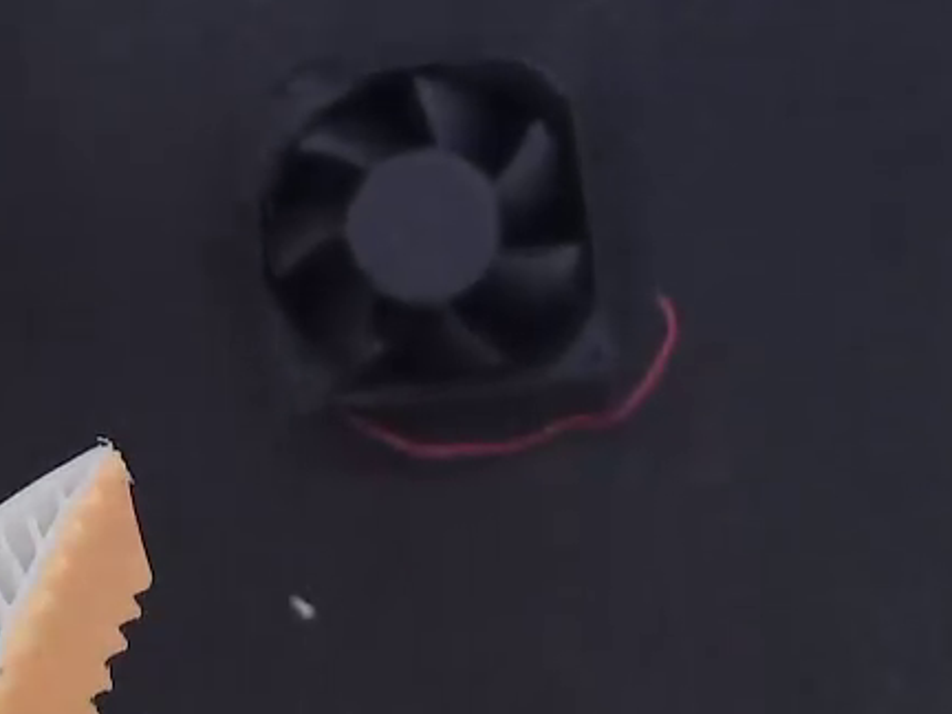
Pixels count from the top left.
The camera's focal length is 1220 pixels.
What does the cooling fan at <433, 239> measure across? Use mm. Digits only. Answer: 91
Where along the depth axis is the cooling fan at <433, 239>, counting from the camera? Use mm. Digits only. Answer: 329
